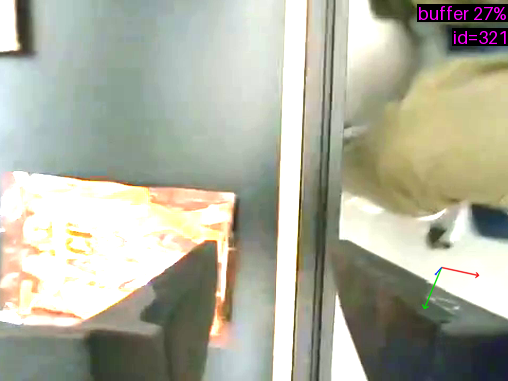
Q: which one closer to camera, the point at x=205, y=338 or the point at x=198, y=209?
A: Of the point at x=205, y=338 and the point at x=198, y=209, the shallower in depth is the point at x=205, y=338.
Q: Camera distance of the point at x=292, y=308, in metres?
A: The point at x=292, y=308 appears at a camera distance of 0.172 m.
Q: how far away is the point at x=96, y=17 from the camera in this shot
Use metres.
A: From where the picture was taken, the point at x=96, y=17 is about 0.168 m away.
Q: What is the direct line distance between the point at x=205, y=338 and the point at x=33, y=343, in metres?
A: From the point at x=205, y=338 to the point at x=33, y=343 it is 0.056 m.
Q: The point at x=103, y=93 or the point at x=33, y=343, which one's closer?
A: In the comparison between the point at x=33, y=343 and the point at x=103, y=93, the closer to the camera is the point at x=33, y=343.
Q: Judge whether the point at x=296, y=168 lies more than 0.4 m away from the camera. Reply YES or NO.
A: NO
